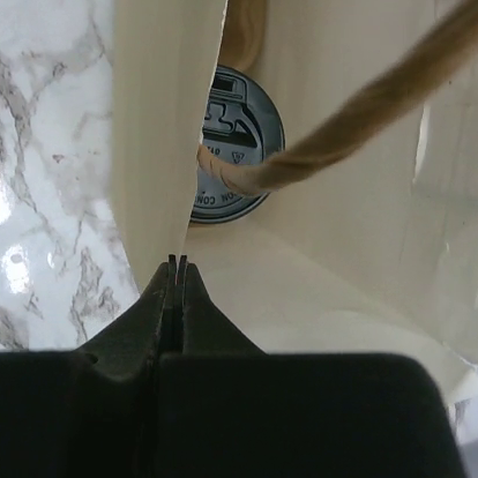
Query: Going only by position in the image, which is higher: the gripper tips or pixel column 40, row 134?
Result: Pixel column 40, row 134 is higher in the image.
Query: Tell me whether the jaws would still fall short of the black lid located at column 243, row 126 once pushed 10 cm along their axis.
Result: Yes.
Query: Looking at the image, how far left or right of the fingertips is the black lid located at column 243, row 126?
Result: 1.4 in to the right or so.
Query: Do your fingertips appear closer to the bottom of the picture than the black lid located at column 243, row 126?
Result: Yes.
